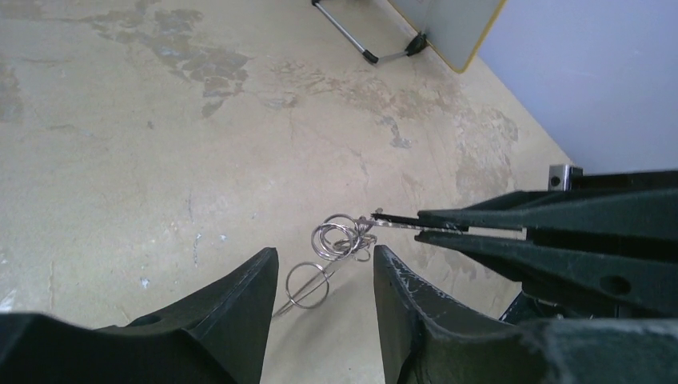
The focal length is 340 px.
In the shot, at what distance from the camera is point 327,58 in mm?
497

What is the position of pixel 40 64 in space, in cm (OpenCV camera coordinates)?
(-28.7, -12.3, 32.1)

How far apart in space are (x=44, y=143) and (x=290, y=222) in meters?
0.22

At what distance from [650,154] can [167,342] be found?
775 millimetres

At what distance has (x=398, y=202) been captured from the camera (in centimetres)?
41.8

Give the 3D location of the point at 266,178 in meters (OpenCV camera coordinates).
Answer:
(-0.081, -0.018, 0.361)

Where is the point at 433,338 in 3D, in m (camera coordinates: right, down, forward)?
(0.016, 0.025, 0.060)

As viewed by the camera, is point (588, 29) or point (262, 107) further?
point (588, 29)

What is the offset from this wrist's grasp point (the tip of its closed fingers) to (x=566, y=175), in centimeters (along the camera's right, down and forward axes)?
(13.4, -3.6, 4.5)

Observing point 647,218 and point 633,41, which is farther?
point 633,41

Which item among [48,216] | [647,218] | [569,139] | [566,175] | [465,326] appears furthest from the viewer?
[569,139]

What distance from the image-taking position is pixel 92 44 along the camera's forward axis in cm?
35.3

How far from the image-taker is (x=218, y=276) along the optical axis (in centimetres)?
29.6

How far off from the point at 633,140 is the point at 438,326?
2.371 feet

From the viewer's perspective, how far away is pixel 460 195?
0.47m

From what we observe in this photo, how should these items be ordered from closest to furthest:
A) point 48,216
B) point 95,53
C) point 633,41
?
point 48,216, point 95,53, point 633,41

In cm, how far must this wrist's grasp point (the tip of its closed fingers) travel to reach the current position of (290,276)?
18.5

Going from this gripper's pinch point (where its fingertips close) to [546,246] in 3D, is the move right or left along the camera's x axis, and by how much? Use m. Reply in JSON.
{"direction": "right", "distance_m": 0.095}

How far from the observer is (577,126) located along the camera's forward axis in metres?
0.64

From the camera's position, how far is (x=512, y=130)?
0.61m

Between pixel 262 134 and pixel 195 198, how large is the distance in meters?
0.11

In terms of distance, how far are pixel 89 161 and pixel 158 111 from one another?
82 millimetres

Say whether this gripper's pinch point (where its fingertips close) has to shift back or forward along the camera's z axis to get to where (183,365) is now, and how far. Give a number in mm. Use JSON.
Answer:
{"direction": "back", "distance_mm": 90}

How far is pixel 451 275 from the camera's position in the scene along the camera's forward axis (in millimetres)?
398

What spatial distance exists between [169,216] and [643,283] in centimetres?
32.0

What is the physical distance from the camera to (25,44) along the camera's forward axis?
325 millimetres

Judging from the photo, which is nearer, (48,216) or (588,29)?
(48,216)
